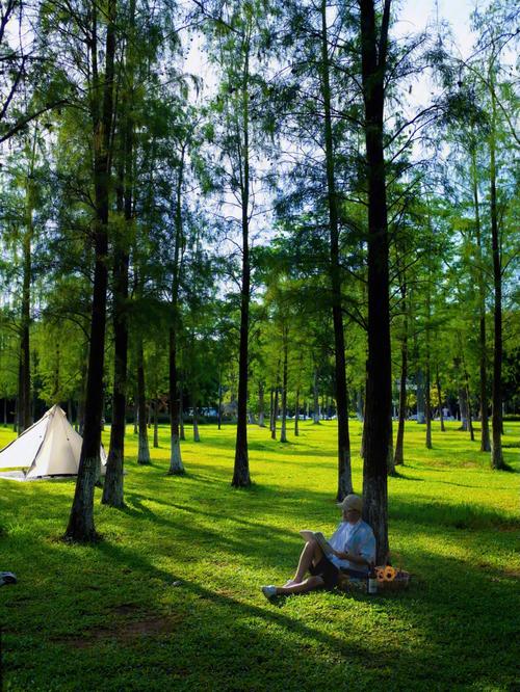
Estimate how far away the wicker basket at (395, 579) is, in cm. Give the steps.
Opposite edges: (375, 578), (410, 578)
Real size: about 39.6 cm
Apparent size = 410 - 375 = 35 px
Focal length: about 590 px
Depth = focal length * real size / apparent size = 590 * 39.6 / 35 = 667.5 cm
